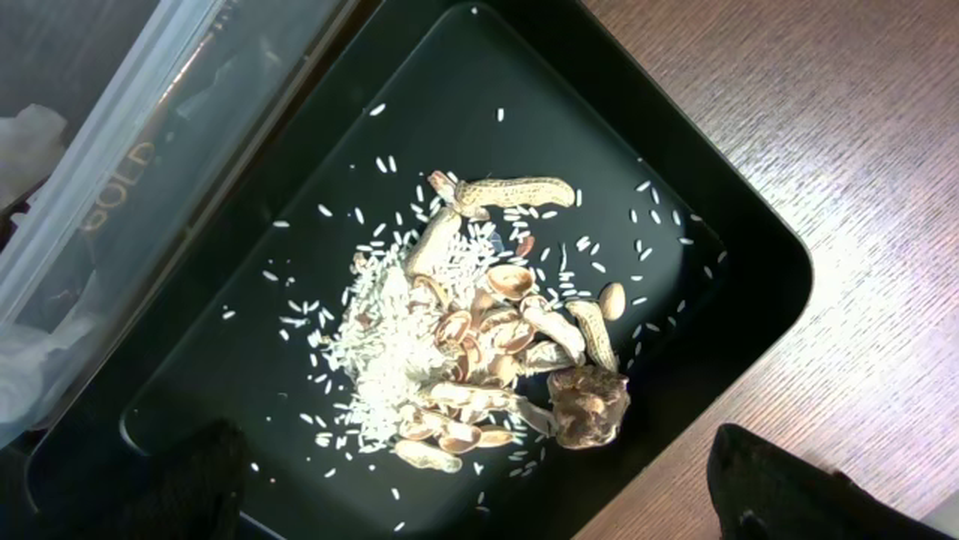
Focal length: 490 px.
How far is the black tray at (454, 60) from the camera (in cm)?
19.8
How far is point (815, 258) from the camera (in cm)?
22.7
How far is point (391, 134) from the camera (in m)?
0.201
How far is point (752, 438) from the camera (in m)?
0.083
